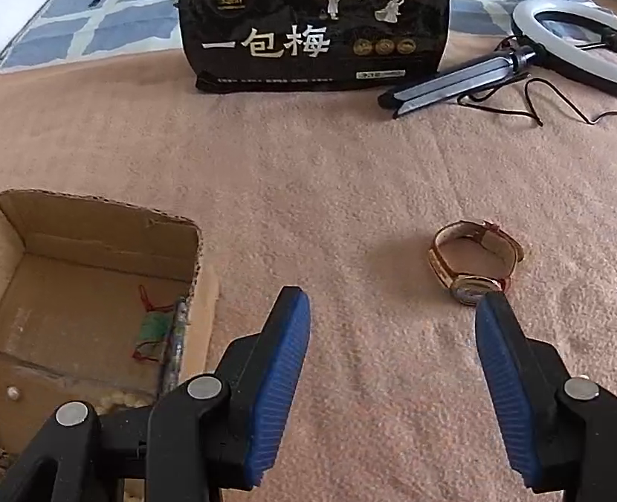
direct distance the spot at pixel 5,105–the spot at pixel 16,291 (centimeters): 25.0
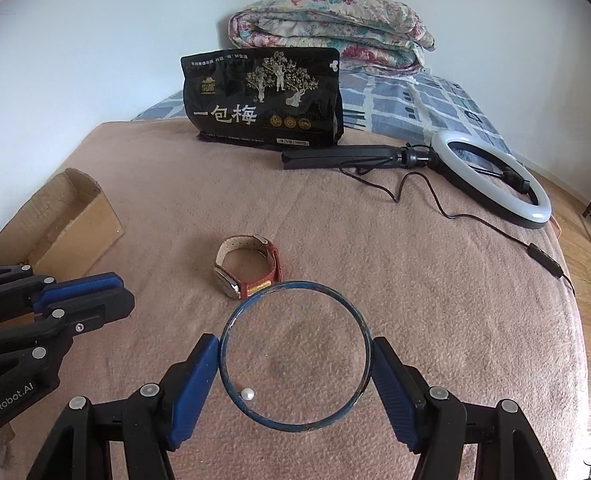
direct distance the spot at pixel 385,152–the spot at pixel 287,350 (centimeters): 28.4
